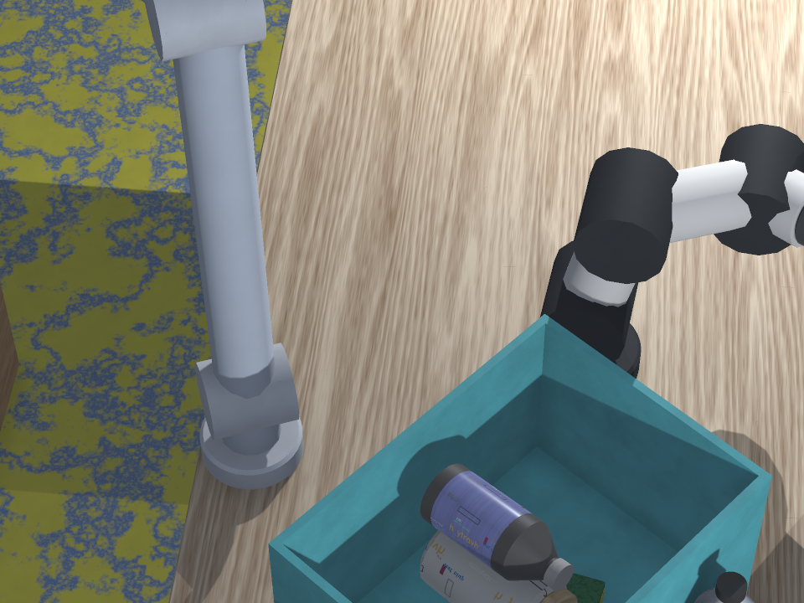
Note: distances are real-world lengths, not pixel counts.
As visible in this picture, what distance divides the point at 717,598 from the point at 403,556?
373mm

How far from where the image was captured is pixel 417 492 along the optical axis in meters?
2.223

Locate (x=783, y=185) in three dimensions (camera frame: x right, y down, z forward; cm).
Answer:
(41.3, -12.5, 230.3)

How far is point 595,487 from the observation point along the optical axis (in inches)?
92.52

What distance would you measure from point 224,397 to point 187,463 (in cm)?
122.0

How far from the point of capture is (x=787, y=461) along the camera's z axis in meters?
2.381

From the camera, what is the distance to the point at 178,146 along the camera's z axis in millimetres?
3930

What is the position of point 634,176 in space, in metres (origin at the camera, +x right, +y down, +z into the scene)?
(0.244, -0.132, 2.240)

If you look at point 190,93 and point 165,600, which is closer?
point 190,93

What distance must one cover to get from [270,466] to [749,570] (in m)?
0.531

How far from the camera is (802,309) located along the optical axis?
99.37 inches

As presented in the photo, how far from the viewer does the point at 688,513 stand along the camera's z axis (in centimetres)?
223.9

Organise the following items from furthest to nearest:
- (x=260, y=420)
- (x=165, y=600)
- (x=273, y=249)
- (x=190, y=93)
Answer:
(x=165, y=600), (x=273, y=249), (x=260, y=420), (x=190, y=93)

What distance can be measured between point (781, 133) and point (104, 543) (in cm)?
146.7

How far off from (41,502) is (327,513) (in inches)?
56.10

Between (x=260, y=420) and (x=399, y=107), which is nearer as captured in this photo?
(x=260, y=420)

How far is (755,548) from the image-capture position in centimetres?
219.5

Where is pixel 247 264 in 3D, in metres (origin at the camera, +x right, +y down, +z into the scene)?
(-0.154, -0.037, 2.125)

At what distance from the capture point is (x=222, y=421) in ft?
7.462

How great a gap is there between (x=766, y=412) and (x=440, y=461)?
0.429m

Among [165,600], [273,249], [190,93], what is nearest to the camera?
[190,93]

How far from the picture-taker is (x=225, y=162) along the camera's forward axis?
2.015 m
